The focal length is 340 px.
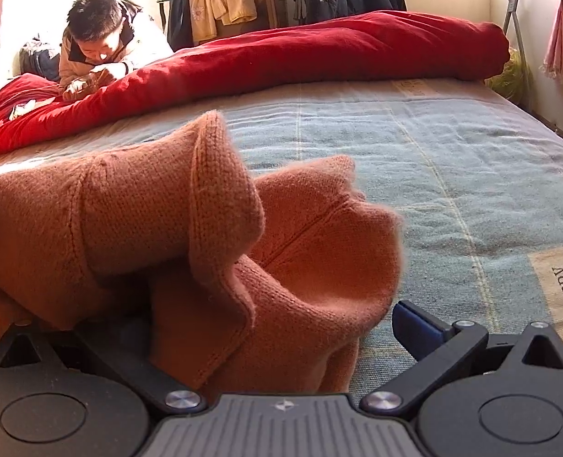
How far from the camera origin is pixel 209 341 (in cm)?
9.8

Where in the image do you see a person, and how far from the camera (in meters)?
(106, 41), 0.864 meters

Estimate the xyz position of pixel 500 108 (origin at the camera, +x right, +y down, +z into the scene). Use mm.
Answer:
(426, -231, 533)

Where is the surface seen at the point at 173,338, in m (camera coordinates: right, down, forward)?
(-0.033, 0.034, 0.099)

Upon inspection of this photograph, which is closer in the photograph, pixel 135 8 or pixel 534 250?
pixel 534 250

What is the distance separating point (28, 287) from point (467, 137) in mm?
509

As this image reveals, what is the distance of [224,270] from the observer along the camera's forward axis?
0.089 meters

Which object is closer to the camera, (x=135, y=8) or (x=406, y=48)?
(x=406, y=48)

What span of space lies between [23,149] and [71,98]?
0.224m

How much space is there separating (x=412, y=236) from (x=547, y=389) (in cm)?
23.4

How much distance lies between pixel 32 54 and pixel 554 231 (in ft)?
7.306

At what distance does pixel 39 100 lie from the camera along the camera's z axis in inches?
35.19

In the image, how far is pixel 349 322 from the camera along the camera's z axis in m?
0.113

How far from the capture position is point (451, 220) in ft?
0.937

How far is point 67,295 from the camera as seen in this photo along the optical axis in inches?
3.20

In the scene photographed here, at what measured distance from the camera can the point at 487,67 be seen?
25.67 inches

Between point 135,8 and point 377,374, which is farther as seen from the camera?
point 135,8

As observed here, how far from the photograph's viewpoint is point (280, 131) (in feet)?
1.637

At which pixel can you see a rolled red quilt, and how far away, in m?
(296, 55), 0.668 m
